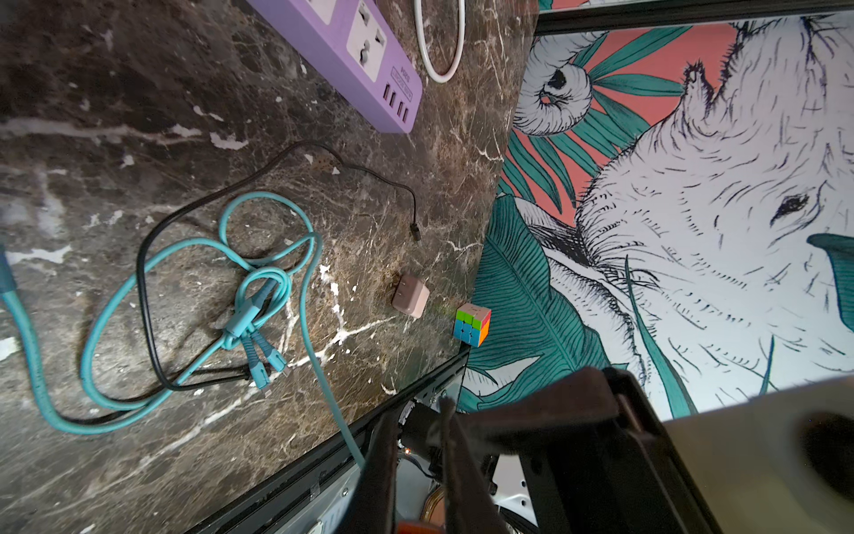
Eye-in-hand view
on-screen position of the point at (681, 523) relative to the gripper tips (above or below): Below
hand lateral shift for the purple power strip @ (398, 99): Left: 0.018m
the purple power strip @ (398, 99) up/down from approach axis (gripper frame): Up: 0.087m
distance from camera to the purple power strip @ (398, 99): 0.250m
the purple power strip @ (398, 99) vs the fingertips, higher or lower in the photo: Higher
